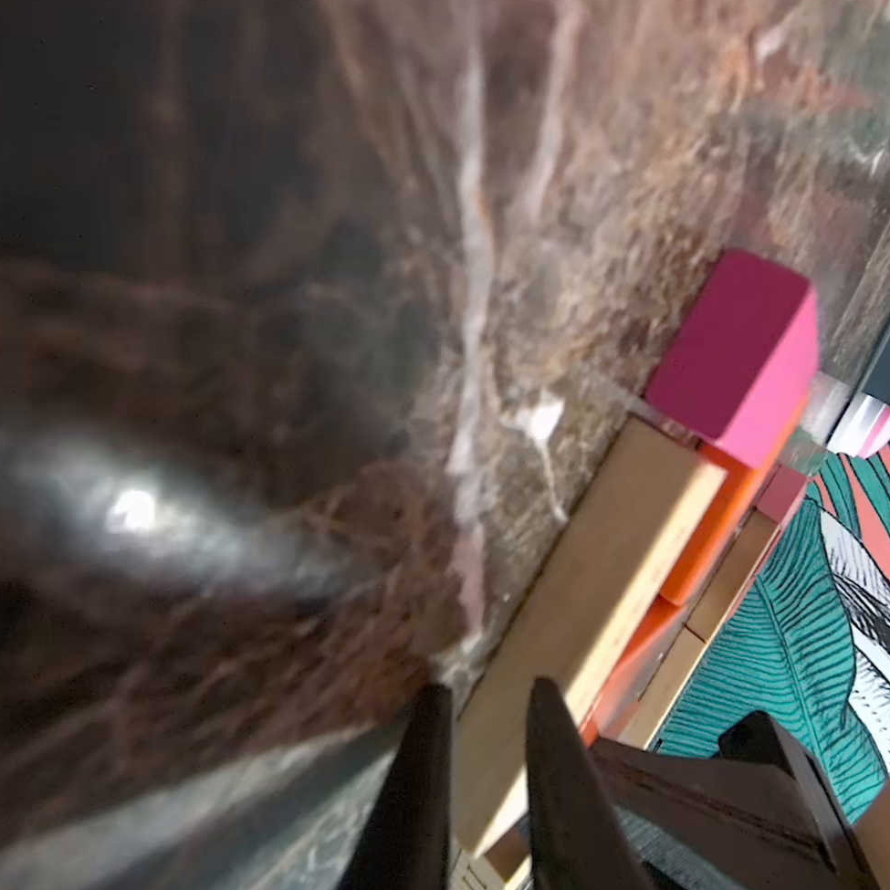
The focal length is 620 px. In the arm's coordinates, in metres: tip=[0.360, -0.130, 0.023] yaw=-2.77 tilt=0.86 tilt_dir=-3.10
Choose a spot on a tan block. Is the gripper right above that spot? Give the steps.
Tan block: at (654, 485)
Spot straight below the gripper: (453, 681)
Offset right in the picture ≈ 0.036 m
Offset up in the picture ≈ 0.021 m
Picture right, in the arm's axes = (cos(yaw), sin(yaw)) = (cos(-2.77), sin(-2.77)) = (-0.932, -0.363)
Picture up, in the arm's axes = (-sin(yaw), cos(yaw)) = (0.363, -0.932)
Move = offset right · picture right + offset up · picture up = 0.036 · (-0.932, -0.363) + 0.021 · (0.363, -0.932) = (-0.026, -0.033) m
Target = tip + move = (0.360, -0.130) + (-0.026, -0.033) = (0.334, -0.163) m
Distance to move = √((-0.026)² + (-0.033)²) = 0.042 m
Lined up (within 0.02 m)? 0.042 ≥ 0.02, so no
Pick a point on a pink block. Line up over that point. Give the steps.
Pink block: at (733, 374)
Spot straight below the gripper: (453, 681)
Offset right in the picture ≈ 0.051 m
Offset up in the picture ≈ 0.035 m
Picture right, in the arm's axes = (cos(yaw), sin(yaw)) = (cos(-2.77), sin(-2.77)) = (-0.932, -0.363)
Picture up, in the arm's axes = (-sin(yaw), cos(yaw)) = (0.363, -0.932)
Move = offset right · picture right + offset up · picture up = 0.051 · (-0.932, -0.363) + 0.035 · (0.363, -0.932) = (-0.035, -0.051) m
Target = tip + move = (0.360, -0.130) + (-0.035, -0.051) = (0.325, -0.181) m
Distance to move = √((-0.035)² + (-0.051)²) = 0.062 m
Lined up before the move (within 0.02 m)? 0.062 ≥ 0.02, so no
